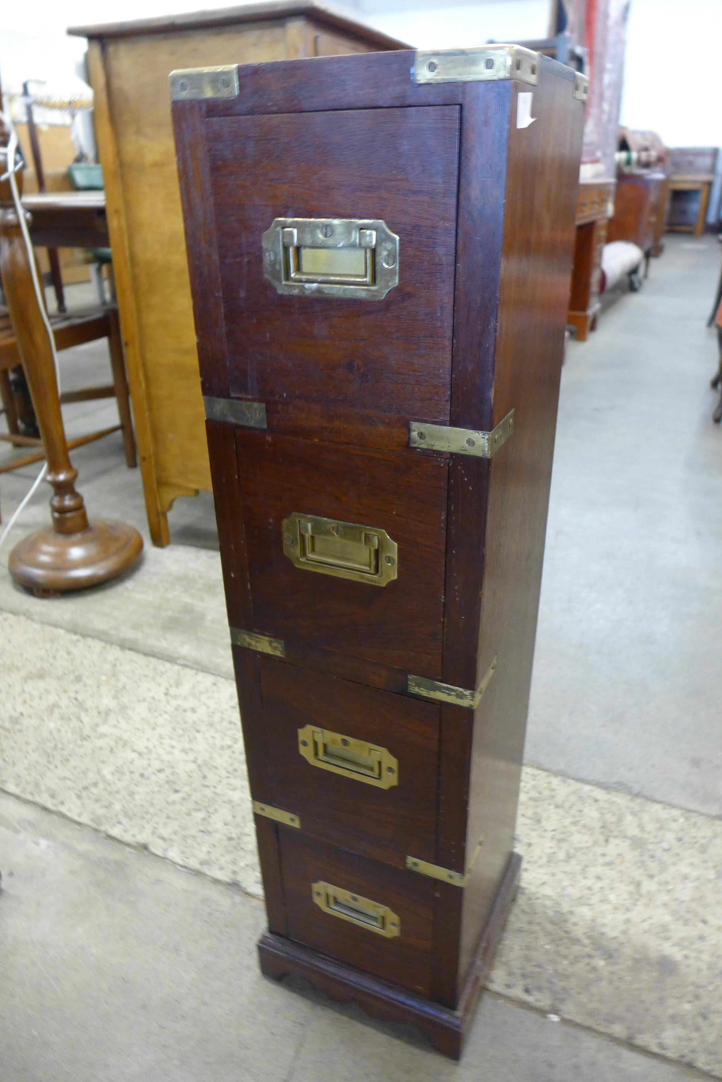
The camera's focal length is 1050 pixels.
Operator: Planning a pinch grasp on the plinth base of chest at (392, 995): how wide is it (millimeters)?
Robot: 247 millimeters
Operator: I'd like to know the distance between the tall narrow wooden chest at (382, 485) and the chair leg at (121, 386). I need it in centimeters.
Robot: 179.5 centimeters
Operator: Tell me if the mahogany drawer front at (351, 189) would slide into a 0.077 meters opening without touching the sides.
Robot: nope
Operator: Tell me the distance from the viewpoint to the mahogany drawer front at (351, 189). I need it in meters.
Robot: 0.809 meters
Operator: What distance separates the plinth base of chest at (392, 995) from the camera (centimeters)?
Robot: 113.2 centimeters
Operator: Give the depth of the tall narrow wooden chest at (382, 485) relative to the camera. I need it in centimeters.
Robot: 89.3 centimeters
